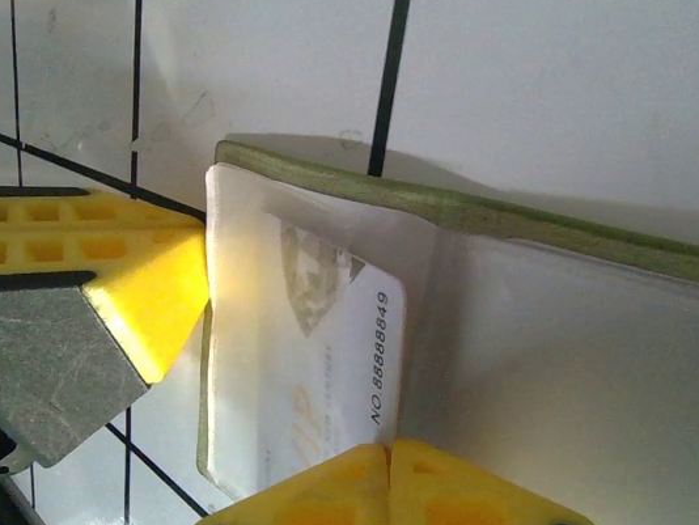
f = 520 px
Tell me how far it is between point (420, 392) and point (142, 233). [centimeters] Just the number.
8.1
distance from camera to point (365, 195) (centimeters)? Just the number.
10.7
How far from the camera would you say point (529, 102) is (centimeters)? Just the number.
8.8
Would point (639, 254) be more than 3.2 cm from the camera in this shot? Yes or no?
yes
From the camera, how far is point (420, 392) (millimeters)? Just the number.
104
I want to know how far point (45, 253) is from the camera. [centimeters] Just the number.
12.4
